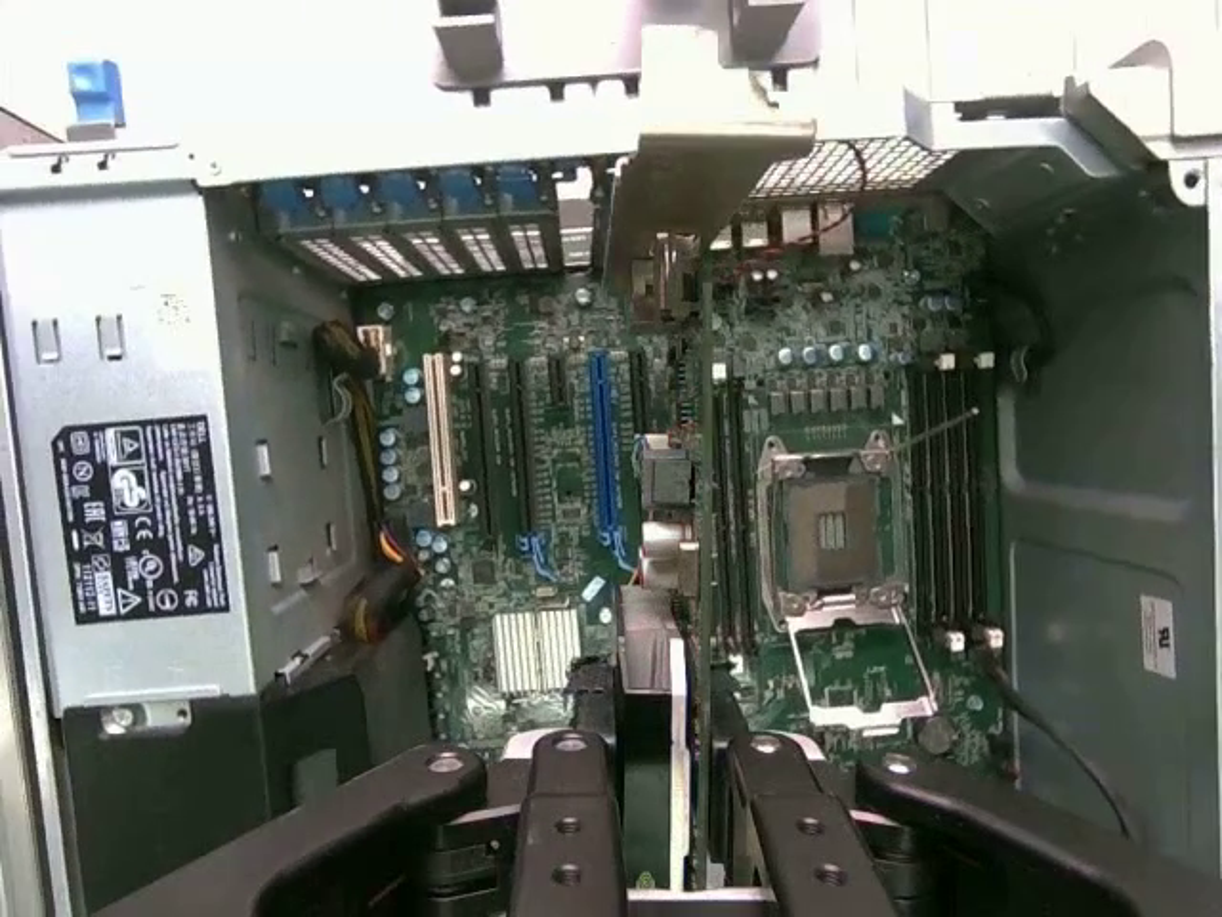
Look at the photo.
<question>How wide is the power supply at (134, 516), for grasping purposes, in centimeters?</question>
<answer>11.6 centimeters</answer>
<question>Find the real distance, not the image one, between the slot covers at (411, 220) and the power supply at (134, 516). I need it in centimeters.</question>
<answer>13.7 centimeters</answer>
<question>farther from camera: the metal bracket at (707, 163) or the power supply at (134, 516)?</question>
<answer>The power supply</answer>
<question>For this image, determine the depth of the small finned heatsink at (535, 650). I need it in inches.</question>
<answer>15.3 inches</answer>
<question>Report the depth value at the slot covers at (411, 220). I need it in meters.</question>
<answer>0.274 meters</answer>
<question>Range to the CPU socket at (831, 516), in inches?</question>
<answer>15.5 inches</answer>
